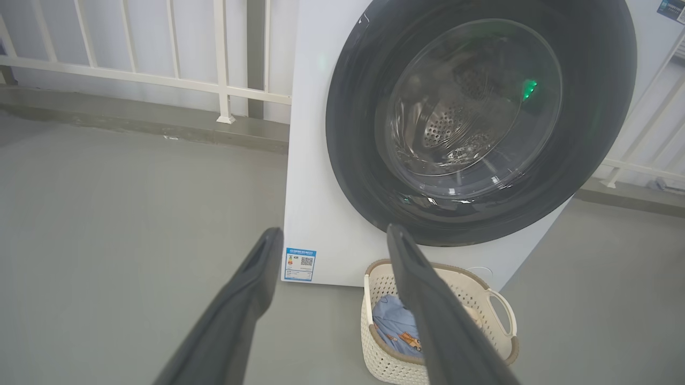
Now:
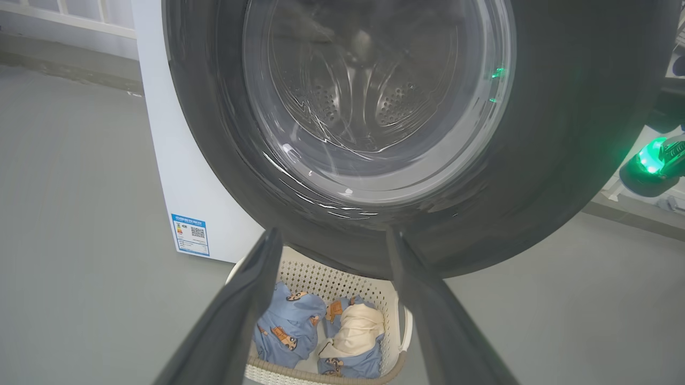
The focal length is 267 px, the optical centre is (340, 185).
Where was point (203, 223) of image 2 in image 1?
[314, 253]
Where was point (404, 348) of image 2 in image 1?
[514, 334]
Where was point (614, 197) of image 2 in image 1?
[612, 184]
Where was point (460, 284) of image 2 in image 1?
[515, 278]
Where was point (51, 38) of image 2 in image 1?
[75, 89]
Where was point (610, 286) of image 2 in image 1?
[630, 263]
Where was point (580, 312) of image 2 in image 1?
[613, 288]
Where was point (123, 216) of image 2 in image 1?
[218, 256]
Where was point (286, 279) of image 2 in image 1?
[383, 293]
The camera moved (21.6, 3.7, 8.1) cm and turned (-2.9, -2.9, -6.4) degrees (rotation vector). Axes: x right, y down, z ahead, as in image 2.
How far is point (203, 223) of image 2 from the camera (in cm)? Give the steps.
Match in image 1: (314, 253)
Lens distortion: small
Without the rotation = (314, 253) rotated by (2.9, 2.9, 6.4) degrees = (321, 236)
Parallax in x = 321 - 203 = 118 px
Pixels from centre = 321 - 340 = -19 px
Depth = (focal length × move right - pixels from centre × move ahead) / parallax = (267 × 21.6 - (-19) × 8.1) / 118 = (5767.2 - (-153.9)) / 118 = 5921.1 / 118 = 50.2 cm
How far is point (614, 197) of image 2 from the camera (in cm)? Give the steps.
Match in image 1: (612, 184)
Lens distortion: too large to triangulate
Estimated depth ≈ 123.8 cm
